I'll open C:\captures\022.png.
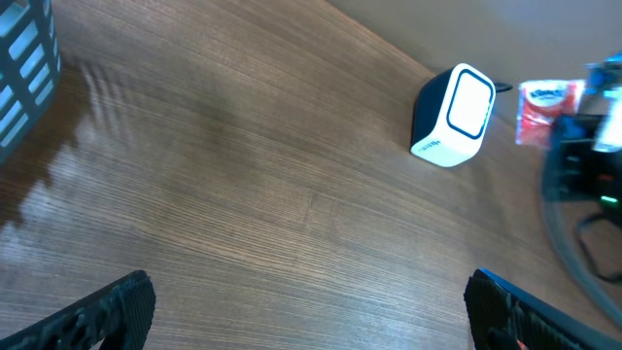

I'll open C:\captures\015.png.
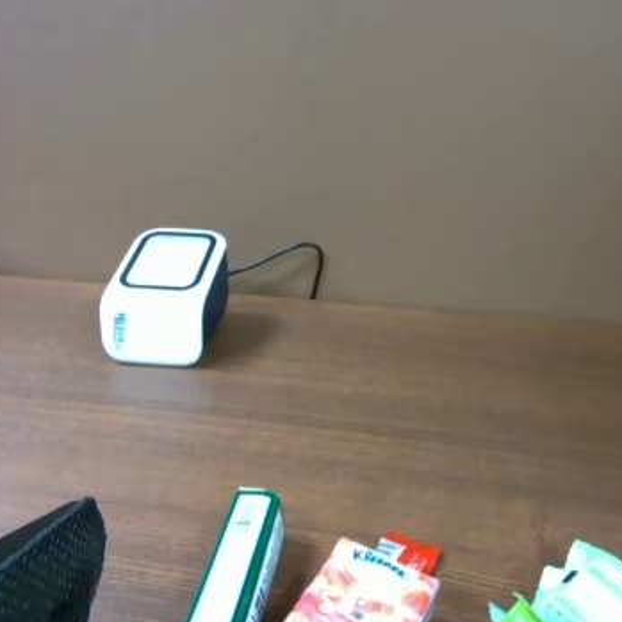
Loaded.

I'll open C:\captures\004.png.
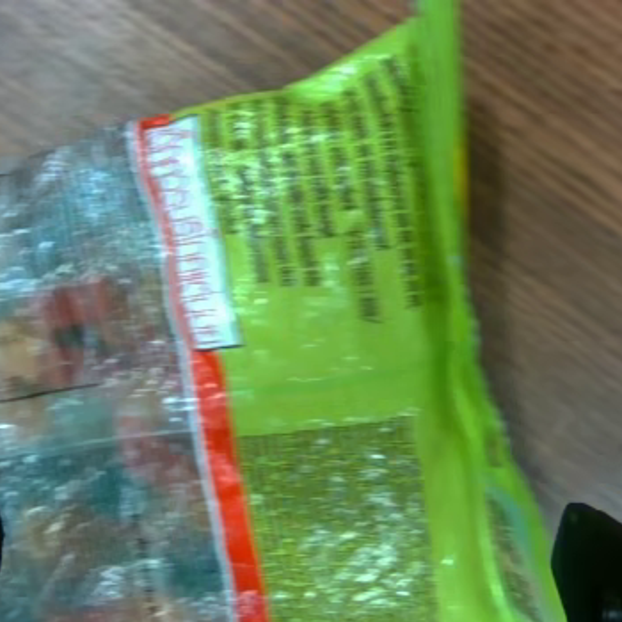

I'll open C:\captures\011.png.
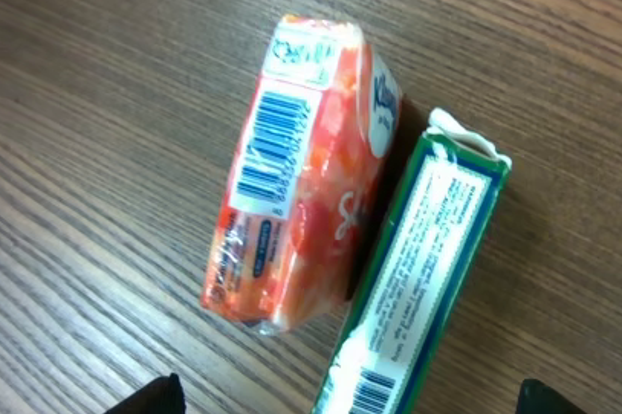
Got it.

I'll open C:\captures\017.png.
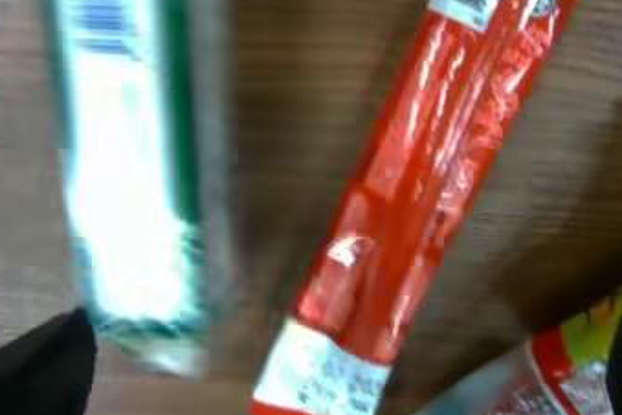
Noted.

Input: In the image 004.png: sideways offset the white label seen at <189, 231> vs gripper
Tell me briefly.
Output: Close to 0.7 inches left.
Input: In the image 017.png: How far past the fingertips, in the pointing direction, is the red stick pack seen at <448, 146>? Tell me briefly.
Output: 1.9 inches along the approach axis.
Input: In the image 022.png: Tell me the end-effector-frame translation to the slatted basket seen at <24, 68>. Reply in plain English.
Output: 7.0 inches left, 1.8 inches up and 5.2 inches forward in the hand's frame.
